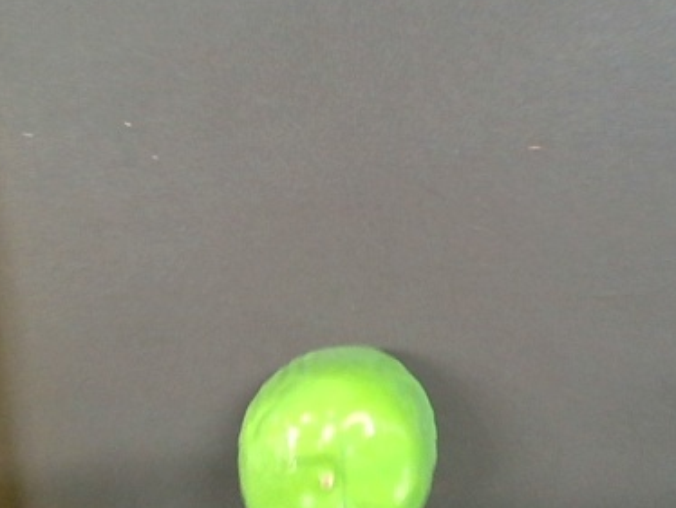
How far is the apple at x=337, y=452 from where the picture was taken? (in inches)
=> about 8.5 inches
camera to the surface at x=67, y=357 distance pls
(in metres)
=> about 0.293 metres
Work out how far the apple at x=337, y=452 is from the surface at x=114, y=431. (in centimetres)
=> about 12.0 centimetres
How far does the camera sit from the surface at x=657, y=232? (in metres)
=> about 0.273 metres
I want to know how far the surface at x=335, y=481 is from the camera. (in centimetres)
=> about 21.6 centimetres
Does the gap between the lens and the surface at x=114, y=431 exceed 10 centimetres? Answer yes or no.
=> yes
